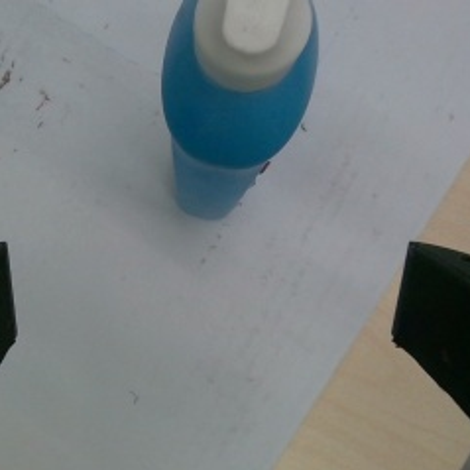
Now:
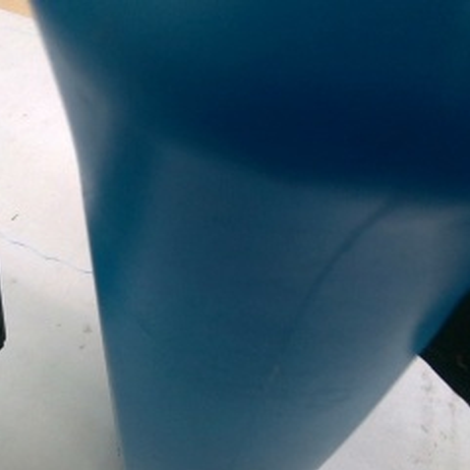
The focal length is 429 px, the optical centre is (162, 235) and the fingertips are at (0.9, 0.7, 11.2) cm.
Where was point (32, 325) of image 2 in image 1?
[121, 106]
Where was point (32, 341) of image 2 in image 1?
[121, 116]
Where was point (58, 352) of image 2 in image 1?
[139, 125]
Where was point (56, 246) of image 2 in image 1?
[135, 52]
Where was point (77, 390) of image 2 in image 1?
[151, 147]
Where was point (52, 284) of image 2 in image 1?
[134, 81]
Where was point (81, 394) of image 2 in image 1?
[154, 149]
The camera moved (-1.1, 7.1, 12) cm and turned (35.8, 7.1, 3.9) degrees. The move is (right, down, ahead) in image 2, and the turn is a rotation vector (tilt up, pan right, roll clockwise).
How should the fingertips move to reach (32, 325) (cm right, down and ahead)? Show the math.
Same point in image 1: (121, 106)
Lens distortion: small
Without the rotation = (121, 106) rotated by (-35.8, -7.1, -3.9) degrees = (64, 389)
Shift in y = 389 − 325 = 64 px
Pixels from centre = 389 − 235 = 154 px
Depth = (focal length × move down − pixels from centre × move ahead) ÷ shift = (429 × 7.1 − 154 × 12) ÷ 64 = (3045.9 − 1848) ÷ 64 = 1197.9 ÷ 64 = 18.7 cm
Right of the camera = (x − centre x) × depth ÷ focal length = (32 − 162) × 18.7 ÷ 429 = -5.7 cm
Down from the camera = (y − centre y) × depth ÷ focal length = (325 − 235) × 18.7 ÷ 429 = 3.9 cm
From the fingertips = (right, down, depth) − fingertips = (-5.7, 3.9, 18.7) − (0.9, 0.7, 11.2) = (-6.6, 3.2, 7.5) cm
Between the fingers? no
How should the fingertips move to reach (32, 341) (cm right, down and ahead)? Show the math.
Same point in image 1: (121, 116)
Lens distortion: small
Without the rotation = (121, 116) rotated by (-35.8, -7.1, -3.9) degrees = (64, 400)
Shift in y = 400 − 341 = 59 px
Pixels from centre = 400 − 235 = 165 px
Depth = (focal length × move down − pixels from centre × move ahead) ÷ shift = (429 × 7.1 − 165 × 12) ÷ 59 = (3045.9 − 1980) ÷ 59 = 1065.9 ÷ 59 = 18.1 cm
Right of the camera = (x − centre x) × depth ÷ focal length = (32 − 162) × 18.1 ÷ 429 = -5.5 cm
Down from the camera = (y − centre y) × depth ÷ focal length = (341 − 235) × 18.1 ÷ 429 = 4.5 cm
From the fingertips = (right, down, depth) − fingertips = (-5.5, 4.5, 18.1) − (0.9, 0.7, 11.2) = (-6.4, 3.8, 6.9) cm
Between the fingers? no
